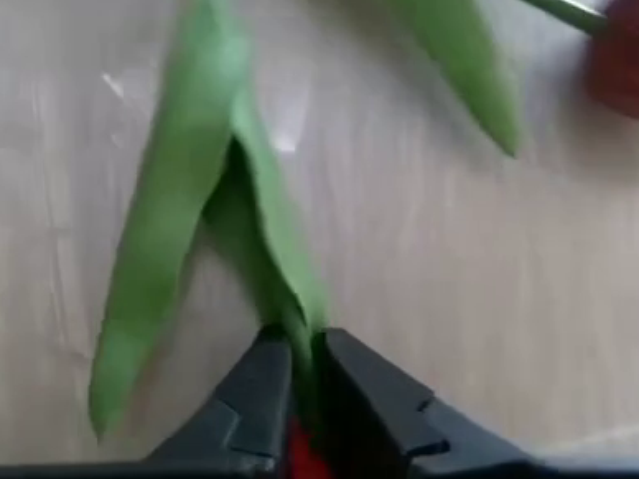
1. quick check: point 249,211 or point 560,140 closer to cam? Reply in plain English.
Point 249,211 is closer.
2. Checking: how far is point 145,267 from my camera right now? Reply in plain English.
It's about 10.5 centimeters away.
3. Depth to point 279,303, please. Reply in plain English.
About 10.7 centimeters.
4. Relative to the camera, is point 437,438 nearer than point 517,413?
yep
